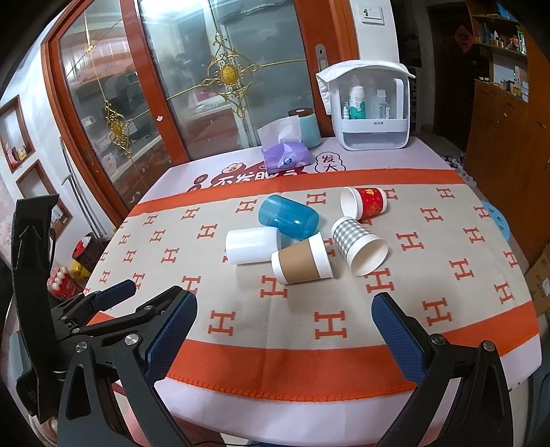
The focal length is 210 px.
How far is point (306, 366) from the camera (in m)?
0.255
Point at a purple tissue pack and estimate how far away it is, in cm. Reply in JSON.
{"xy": [285, 155], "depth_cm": 60.3}
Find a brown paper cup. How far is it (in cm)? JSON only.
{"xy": [304, 261], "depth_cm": 31.3}
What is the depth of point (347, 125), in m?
0.581
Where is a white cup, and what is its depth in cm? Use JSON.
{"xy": [249, 246], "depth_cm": 36.9}
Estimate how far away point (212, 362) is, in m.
0.276
